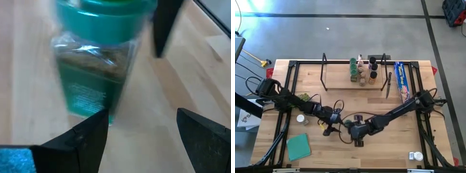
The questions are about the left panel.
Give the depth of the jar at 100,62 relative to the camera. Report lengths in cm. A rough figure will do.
10 centimeters
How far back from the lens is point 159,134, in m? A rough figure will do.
0.14 meters
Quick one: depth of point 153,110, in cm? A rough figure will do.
16 centimeters
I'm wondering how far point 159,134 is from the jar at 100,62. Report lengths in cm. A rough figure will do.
9 centimeters
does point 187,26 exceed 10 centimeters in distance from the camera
Yes
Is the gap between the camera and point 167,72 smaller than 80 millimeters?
No
